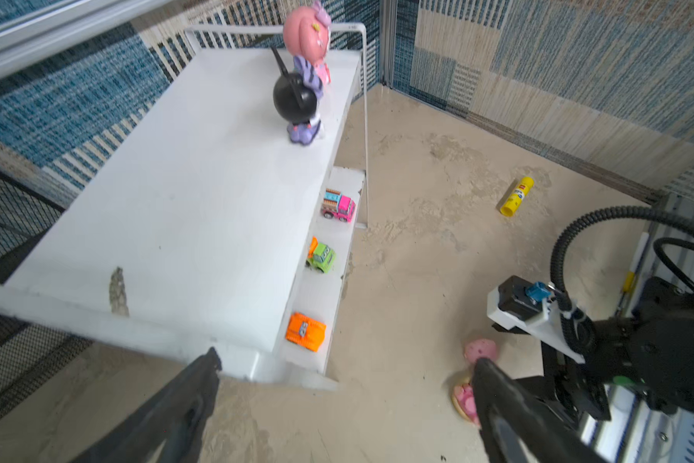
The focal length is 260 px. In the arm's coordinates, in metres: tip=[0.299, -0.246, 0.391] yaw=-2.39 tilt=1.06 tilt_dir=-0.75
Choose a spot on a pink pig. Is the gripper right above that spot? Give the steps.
Pink pig: pixel (307, 21)
Going straight down, the gripper lands at: (369, 399)
Offset right in the image: about -0.025 m
Offset up in the image: about 0.226 m
Image right, in the arm's axes = (cos(yaw), sin(yaw)) = (cos(-2.39), sin(-2.39)) = (-0.731, -0.683)
Image up, in the arm's axes = (-sin(yaw), cos(yaw)) = (0.683, -0.731)
Move = offset right * image right + offset up * image up = -0.025 * (-0.731, -0.683) + 0.226 * (0.683, -0.731) = (0.173, -0.148) m
New position = tip + move = (0.299, -0.246) + (0.173, -0.148) = (0.472, -0.394) m
Distance to move = sqrt(0.173^2 + (-0.148)^2) = 0.228 m
Lined up (within 0.02 m)? 0.228 >= 0.02, so no
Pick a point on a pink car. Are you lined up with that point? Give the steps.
Pink car: pixel (338, 206)
Going straight down, the gripper lands at: (369, 399)
Offset right in the image: about -0.026 m
Offset up in the image: about 0.205 m
Image right, in the arm's axes = (cos(yaw), sin(yaw)) = (cos(-2.39), sin(-2.39)) = (-0.731, -0.683)
Image up, in the arm's axes = (-sin(yaw), cos(yaw)) = (0.683, -0.731)
Move = offset right * image right + offset up * image up = -0.026 * (-0.731, -0.683) + 0.205 * (0.683, -0.731) = (0.159, -0.132) m
New position = tip + move = (0.299, -0.246) + (0.159, -0.132) = (0.458, -0.378) m
Distance to move = sqrt(0.159^2 + (-0.132)^2) = 0.207 m
Lined up (within 0.02 m)? 0.207 >= 0.02, so no
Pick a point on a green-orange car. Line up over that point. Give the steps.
Green-orange car: pixel (320, 259)
Going straight down, the gripper lands at: (369, 399)
Offset right in the image: about -0.048 m
Offset up in the image: about 0.134 m
Image right, in the arm's axes = (cos(yaw), sin(yaw)) = (cos(-2.39), sin(-2.39)) = (-0.731, -0.683)
Image up, in the arm's axes = (-sin(yaw), cos(yaw)) = (0.683, -0.731)
Move = offset right * image right + offset up * image up = -0.048 * (-0.731, -0.683) + 0.134 * (0.683, -0.731) = (0.127, -0.065) m
New position = tip + move = (0.299, -0.246) + (0.127, -0.065) = (0.426, -0.311) m
Distance to move = sqrt(0.127^2 + (-0.065)^2) = 0.143 m
Lined up before moving (within 0.02 m)? 0.143 >= 0.02, so no
